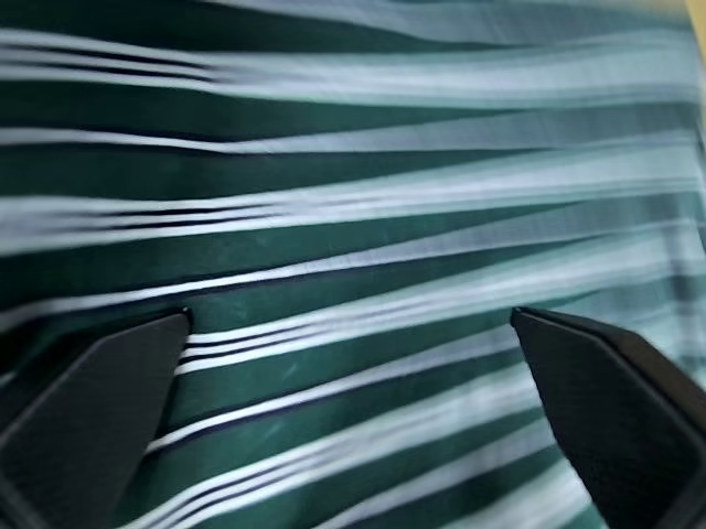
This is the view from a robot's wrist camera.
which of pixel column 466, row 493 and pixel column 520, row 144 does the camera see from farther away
pixel column 520, row 144
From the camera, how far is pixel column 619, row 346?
6.2 centimeters
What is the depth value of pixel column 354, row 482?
11.0 centimeters
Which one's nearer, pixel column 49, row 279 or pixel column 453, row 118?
pixel column 49, row 279
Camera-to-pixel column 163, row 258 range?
9.9 centimeters
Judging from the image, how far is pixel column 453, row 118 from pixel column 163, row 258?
11.9 centimeters
